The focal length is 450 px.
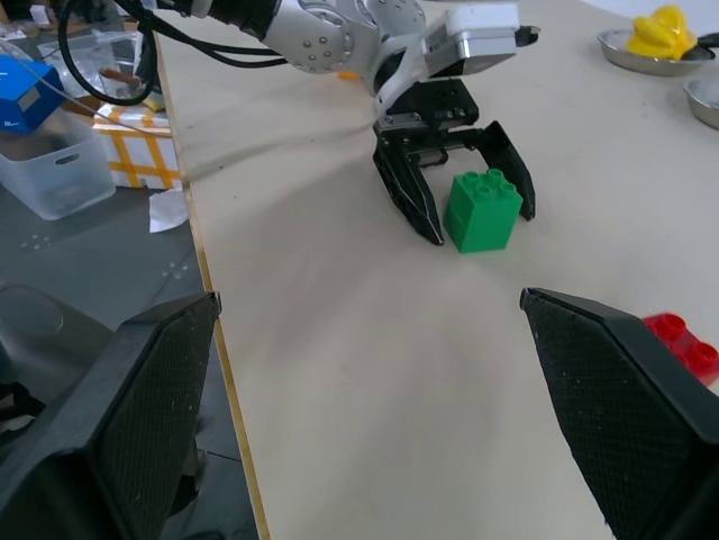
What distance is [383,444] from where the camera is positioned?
186 mm

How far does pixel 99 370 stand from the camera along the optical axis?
0.064 meters

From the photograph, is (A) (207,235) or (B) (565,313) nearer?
(B) (565,313)

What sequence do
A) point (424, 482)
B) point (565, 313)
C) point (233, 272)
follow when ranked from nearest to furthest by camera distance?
1. point (565, 313)
2. point (424, 482)
3. point (233, 272)

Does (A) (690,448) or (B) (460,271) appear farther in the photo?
(B) (460,271)

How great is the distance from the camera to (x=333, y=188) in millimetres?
322

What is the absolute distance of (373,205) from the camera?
309mm

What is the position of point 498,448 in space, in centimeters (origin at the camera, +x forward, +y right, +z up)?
(18.6, 6.2, -7.7)

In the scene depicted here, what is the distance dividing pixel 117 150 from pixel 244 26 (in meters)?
1.350

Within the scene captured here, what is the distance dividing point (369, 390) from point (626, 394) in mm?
148

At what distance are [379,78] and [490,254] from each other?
6.44 inches

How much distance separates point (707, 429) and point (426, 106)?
0.287m

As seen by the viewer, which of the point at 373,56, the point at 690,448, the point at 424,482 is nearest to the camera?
the point at 690,448

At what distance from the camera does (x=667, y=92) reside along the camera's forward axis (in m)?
0.502

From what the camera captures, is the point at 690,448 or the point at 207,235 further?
the point at 207,235

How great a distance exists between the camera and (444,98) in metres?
0.317

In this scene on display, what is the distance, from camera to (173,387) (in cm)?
7.5

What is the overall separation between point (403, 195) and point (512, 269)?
0.083m

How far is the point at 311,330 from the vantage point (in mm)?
229

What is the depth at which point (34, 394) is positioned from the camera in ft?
1.241

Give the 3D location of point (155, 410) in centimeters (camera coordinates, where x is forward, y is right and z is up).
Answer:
(6.8, -3.1, -2.2)

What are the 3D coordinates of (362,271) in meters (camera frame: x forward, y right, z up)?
(0.262, 0.006, -0.003)

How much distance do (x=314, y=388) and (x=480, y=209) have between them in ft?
0.453
